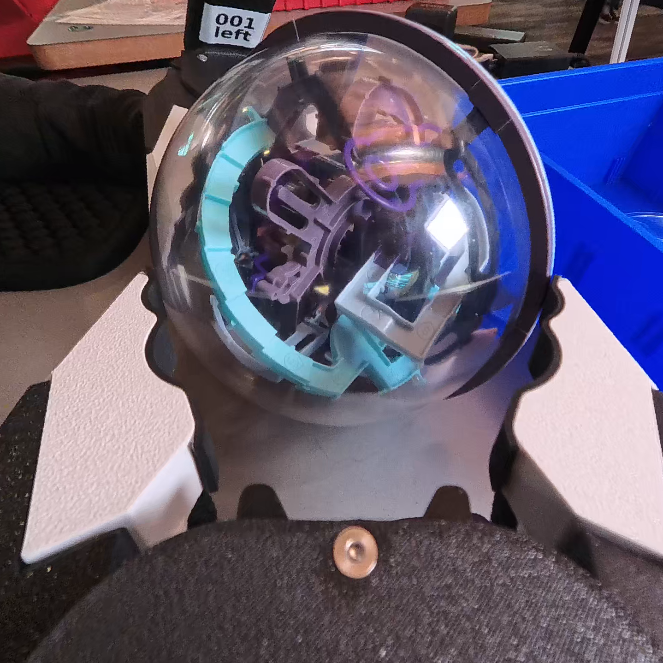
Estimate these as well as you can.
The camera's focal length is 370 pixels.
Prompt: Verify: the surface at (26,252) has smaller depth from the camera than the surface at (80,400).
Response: No.

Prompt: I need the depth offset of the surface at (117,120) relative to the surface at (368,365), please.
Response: ~161 mm.

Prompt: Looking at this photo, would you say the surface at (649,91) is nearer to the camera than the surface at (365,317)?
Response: No.

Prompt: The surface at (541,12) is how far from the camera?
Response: ~3083 mm.

